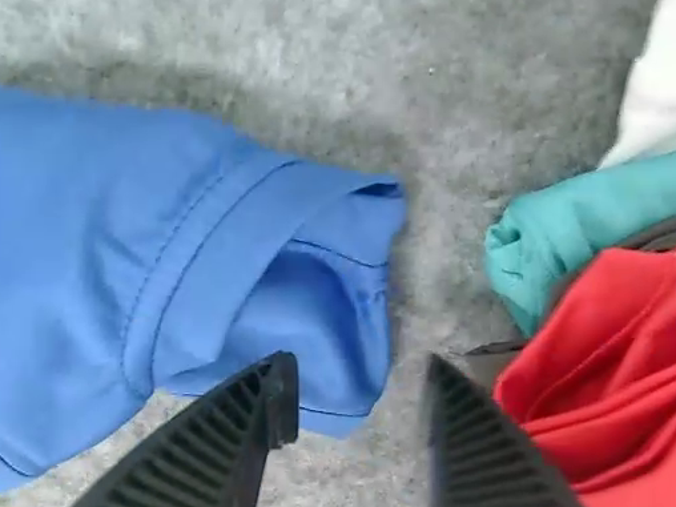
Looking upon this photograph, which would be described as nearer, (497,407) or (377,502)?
(497,407)

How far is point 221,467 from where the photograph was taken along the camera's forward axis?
9.6 centimetres

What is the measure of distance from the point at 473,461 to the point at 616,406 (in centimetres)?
5.0

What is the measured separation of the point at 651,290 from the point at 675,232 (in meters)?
0.024

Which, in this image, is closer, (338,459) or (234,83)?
(234,83)

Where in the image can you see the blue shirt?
(107, 276)

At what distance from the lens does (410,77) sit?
0.176 m

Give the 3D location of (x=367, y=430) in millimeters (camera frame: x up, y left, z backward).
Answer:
(-65, -11, -222)

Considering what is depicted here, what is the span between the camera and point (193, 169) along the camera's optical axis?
0.166 m

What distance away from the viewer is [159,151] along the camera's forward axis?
16.6 centimetres

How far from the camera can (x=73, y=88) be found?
177 mm

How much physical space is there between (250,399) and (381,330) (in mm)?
87

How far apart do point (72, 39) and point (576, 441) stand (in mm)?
168

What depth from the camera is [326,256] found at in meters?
0.187

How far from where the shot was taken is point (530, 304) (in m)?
0.182

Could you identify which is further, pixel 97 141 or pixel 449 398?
pixel 97 141

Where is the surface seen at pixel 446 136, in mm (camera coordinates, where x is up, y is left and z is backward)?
(35, -32, -182)

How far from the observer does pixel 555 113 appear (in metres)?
0.179

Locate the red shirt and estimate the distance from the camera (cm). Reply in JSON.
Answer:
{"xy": [651, 395], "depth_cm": 12.6}
